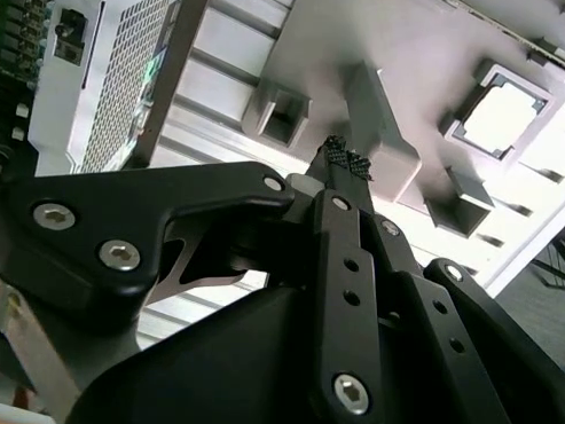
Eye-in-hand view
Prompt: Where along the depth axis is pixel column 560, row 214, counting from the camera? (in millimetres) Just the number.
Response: 402

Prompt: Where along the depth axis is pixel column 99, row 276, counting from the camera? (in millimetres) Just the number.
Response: 69

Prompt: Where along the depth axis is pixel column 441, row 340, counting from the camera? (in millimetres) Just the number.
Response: 82

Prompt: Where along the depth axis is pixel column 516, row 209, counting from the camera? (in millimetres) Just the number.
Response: 402

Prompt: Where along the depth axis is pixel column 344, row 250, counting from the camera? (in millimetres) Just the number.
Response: 98

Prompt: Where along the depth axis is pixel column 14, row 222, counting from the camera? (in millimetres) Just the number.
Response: 72

